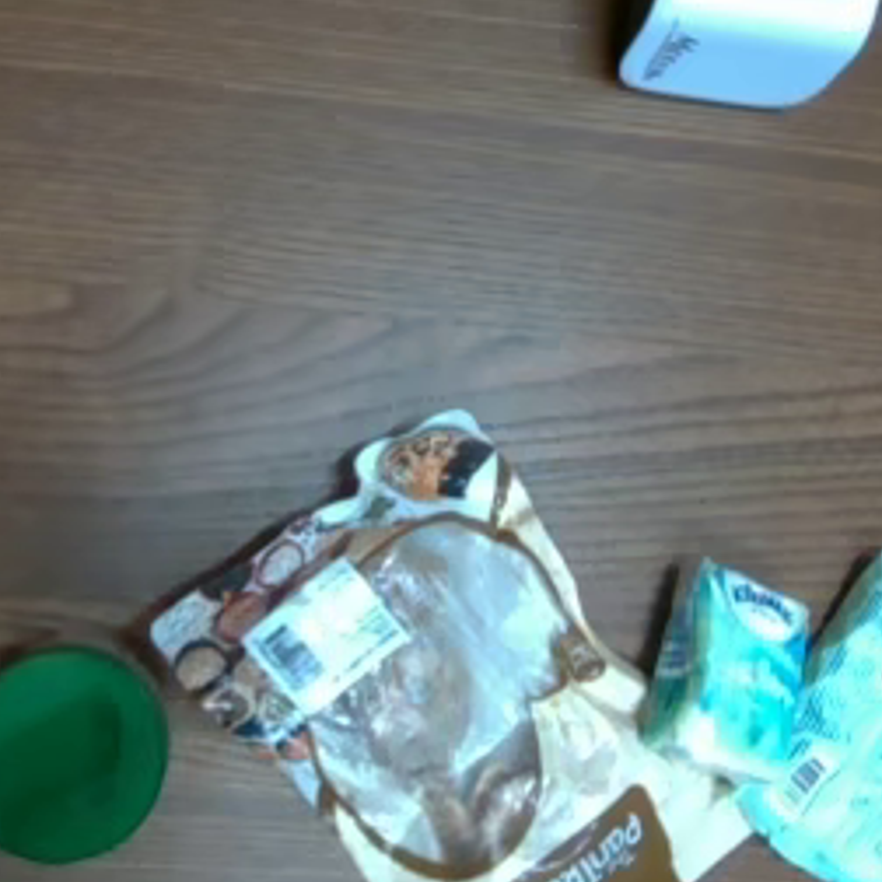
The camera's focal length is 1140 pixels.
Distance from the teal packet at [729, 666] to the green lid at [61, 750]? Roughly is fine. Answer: 10 inches
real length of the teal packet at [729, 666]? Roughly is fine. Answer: Probably 3 inches.
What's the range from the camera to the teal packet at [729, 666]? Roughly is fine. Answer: Maybe 17 inches.
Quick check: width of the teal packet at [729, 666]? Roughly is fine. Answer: That'd be about 2 inches.
